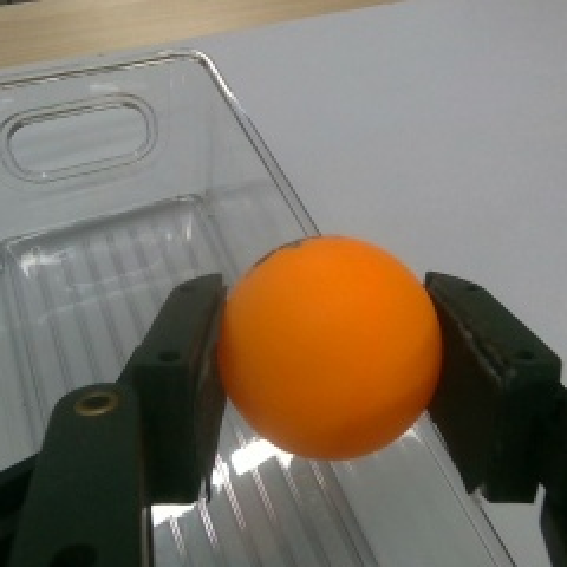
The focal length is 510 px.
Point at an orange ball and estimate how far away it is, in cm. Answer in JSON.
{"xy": [331, 327], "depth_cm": 6.6}
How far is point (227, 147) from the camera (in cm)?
25.8
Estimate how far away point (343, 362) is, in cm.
6.6
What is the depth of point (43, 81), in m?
0.17
